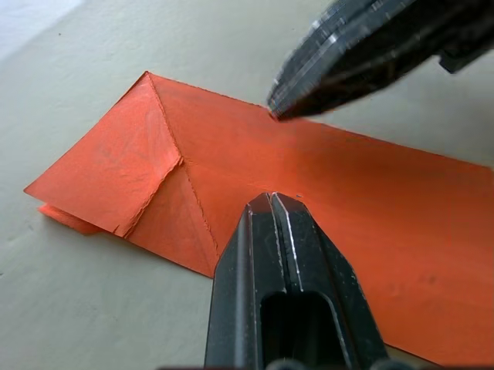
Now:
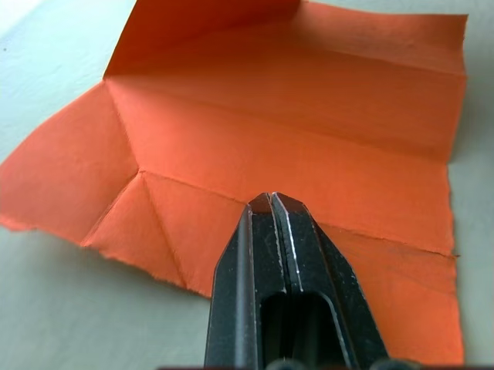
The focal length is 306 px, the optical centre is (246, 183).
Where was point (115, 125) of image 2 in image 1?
[163, 120]
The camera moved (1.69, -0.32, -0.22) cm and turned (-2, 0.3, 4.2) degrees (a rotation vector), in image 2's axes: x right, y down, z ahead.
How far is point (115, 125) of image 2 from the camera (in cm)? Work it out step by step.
Match in image 1: (163, 120)
Lens distortion: small
Without the rotation = (163, 120) rotated by (2, -0.3, -4.2) degrees = (156, 115)
Shift in x = 156 - 115 = 41 px
Pixels from centre = 156 - 246 = -90 px
Depth = (focal length * move right - pixels from centre * move ahead) / shift = (306 * 1.69 - (-90) * (-0.22)) / 41 = (517.14 - 19.8) / 41 = 497.34 / 41 = 12.1 cm
